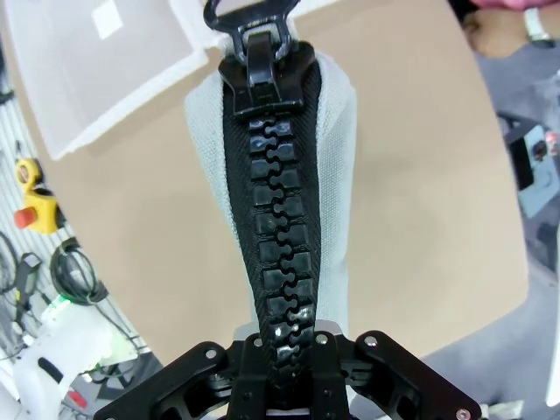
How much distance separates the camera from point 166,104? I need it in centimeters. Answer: About 34.9 centimeters
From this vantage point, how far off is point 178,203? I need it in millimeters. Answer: About 384 millimeters
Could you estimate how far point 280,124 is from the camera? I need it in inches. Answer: About 3.5 inches
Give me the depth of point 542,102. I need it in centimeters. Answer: About 108.6 centimeters
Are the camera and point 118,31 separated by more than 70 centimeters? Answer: No
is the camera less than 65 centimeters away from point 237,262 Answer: Yes
